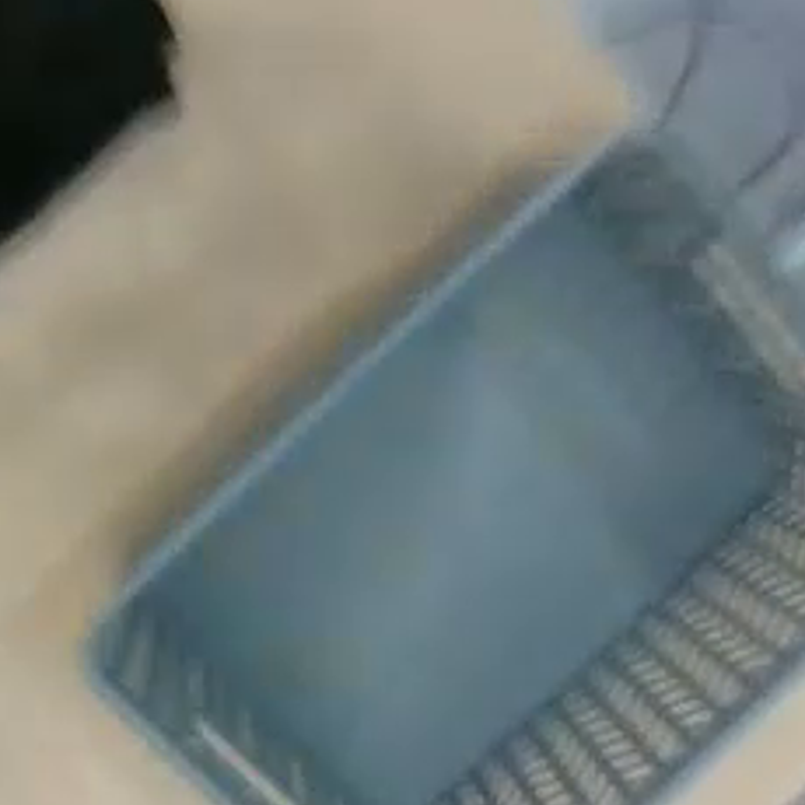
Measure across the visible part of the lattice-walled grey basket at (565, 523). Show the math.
Physical size: about 23.1 cm
Opposite edges: (341, 375), (702, 757)
Size in pixels = sqrt((702 - 341)^2 + (757 - 375)^2) = 526 px
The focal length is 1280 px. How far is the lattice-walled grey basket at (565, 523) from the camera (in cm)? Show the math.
Depth = focal length * physical size / size in pixels = 1280 * 23.1 / 526 = 56.2 cm
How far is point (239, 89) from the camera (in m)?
0.543
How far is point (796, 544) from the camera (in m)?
0.552
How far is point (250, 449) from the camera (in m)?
0.562
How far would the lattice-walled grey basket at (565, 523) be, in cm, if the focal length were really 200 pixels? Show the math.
Depth = focal length * physical size / size in pixels = 200 * 23.1 / 526 = 8.8 cm
